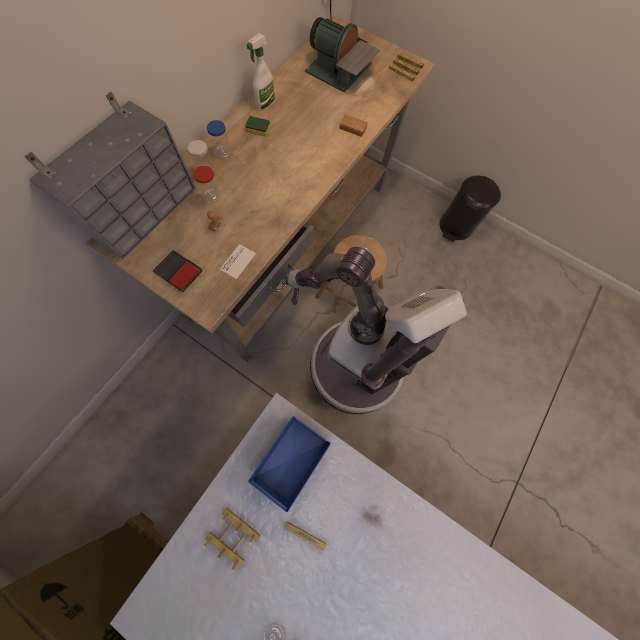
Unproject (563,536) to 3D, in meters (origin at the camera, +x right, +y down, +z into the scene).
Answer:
(1.305, 1.160, 1.749)

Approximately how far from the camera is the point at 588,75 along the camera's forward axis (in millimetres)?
1464

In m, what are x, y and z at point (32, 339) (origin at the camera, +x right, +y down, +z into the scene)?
(-1.114, 0.076, 1.265)

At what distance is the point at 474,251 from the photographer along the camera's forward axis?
2306 mm

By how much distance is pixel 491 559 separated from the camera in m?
1.056

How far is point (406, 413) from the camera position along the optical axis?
1925 mm

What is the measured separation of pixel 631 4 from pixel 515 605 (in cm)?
217.6

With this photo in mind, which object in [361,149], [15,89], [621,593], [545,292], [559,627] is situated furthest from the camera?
[545,292]

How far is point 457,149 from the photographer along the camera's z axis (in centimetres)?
209.5

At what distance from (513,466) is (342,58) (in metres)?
2.267

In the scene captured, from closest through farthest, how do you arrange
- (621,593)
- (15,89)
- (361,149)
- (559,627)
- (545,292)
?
(15,89) < (559,627) < (361,149) < (621,593) < (545,292)

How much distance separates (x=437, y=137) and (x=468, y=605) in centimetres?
235.7

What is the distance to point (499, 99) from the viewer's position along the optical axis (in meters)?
1.739

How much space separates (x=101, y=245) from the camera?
4.010 feet

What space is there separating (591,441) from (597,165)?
60.81 inches

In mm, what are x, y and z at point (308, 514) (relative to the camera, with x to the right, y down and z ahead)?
(-38, 641, 1077)

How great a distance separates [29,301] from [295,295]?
0.949m

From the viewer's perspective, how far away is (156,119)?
1.042 m

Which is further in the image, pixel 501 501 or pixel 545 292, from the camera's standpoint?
pixel 545 292

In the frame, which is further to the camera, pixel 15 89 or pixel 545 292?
pixel 545 292

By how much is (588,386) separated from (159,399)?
2.598 meters

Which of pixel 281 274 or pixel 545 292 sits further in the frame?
pixel 545 292

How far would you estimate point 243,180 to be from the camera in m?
1.346
